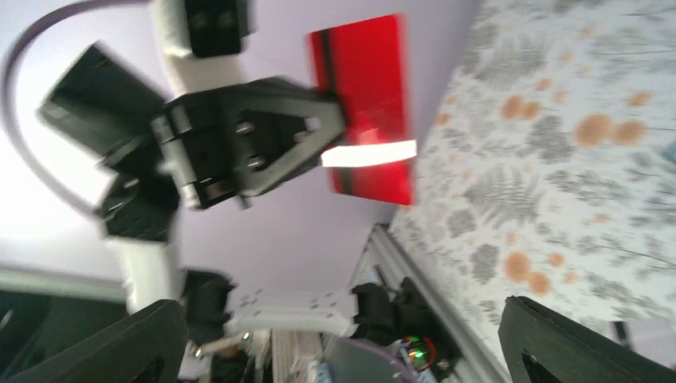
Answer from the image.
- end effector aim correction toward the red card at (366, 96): 0.8 cm to the right; 4.5 cm up.
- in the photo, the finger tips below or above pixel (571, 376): Above.
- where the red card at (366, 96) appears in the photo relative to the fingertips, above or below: Above.
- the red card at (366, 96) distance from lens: 15.9 cm.
